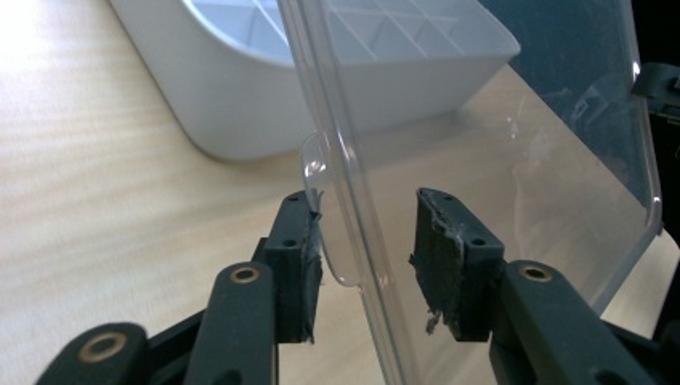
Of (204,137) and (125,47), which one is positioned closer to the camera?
(204,137)

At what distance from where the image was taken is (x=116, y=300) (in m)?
0.141

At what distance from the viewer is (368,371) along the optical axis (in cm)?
17.4

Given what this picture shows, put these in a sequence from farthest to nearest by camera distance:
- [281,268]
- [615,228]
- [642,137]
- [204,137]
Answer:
[642,137] > [615,228] > [204,137] > [281,268]

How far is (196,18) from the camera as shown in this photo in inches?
5.55

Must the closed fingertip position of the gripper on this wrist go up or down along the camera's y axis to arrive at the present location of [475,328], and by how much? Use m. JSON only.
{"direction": "down", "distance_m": 0.023}

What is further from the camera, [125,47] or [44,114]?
[125,47]

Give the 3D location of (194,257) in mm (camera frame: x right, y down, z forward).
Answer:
(-69, 31, 166)

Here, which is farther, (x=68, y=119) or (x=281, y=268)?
(x=68, y=119)

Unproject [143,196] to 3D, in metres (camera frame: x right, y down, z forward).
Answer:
(-0.097, 0.002, 0.170)

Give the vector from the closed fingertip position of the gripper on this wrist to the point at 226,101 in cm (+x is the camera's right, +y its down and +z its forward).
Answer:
(-6.3, -5.1, 5.1)

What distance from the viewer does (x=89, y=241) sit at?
5.85 inches

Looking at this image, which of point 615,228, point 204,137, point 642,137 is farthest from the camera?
point 642,137

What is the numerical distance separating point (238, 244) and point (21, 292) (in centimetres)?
8.4

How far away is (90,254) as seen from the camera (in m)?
0.146

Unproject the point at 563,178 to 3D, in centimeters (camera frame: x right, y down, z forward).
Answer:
(15.4, -1.0, 23.9)

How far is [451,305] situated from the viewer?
79 millimetres

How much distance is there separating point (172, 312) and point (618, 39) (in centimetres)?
34.0

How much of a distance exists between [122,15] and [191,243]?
6.23 inches

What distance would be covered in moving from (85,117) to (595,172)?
334mm

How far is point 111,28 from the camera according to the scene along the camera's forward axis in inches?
8.74

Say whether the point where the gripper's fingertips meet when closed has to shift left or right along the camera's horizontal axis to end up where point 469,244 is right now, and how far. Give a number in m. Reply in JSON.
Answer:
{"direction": "right", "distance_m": 0.018}

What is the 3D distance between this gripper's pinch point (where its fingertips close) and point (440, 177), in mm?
83

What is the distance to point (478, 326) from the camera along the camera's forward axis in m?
0.078

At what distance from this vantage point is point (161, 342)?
0.062m

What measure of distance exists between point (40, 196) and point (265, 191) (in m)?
0.102
